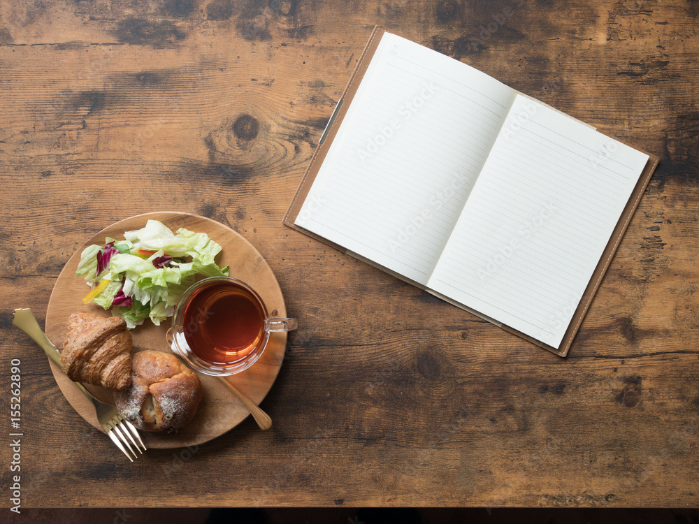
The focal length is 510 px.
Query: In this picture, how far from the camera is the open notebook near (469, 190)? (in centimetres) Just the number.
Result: 52.3
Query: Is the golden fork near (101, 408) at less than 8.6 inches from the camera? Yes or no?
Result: No
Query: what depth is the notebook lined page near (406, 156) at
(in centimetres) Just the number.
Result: 51.7
